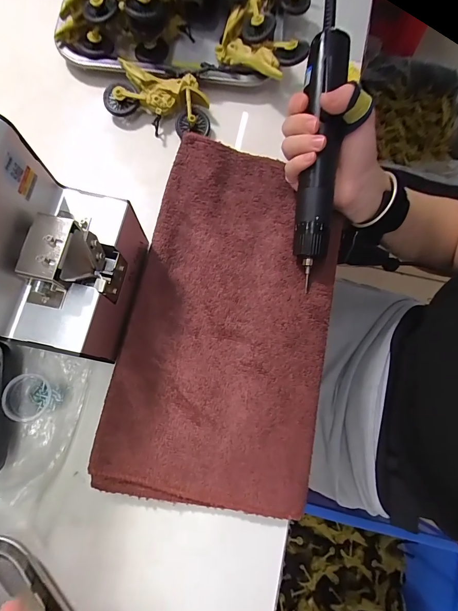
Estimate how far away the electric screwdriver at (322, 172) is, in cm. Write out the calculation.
Edge pixels: (327, 29), (306, 289)
Actual span across the view ≈ 24.4 cm
Apparent span = √((327 − 306)² + (289 − 29)²) = 261 px
Focal length ≈ 310 px
Distance = focal length × actual span / apparent span = 310 × 24.4 / 261 = 29.0 cm
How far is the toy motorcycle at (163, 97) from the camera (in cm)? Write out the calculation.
Edge pixels: (104, 100), (210, 122)
Actual span across the view ≈ 12.1 cm
Apparent span = √((210 − 104)² + (122 − 100)²) = 108 px
Distance = focal length × actual span / apparent span = 310 × 12.1 / 108 = 34.7 cm
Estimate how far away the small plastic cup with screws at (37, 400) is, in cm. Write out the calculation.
Edge pixels: (1, 397), (65, 397)
Actual span across the view ≈ 5.5 cm
Apparent span = 65 − 1 = 64 px
Distance = focal length × actual span / apparent span = 310 × 5.5 / 64 = 26.6 cm
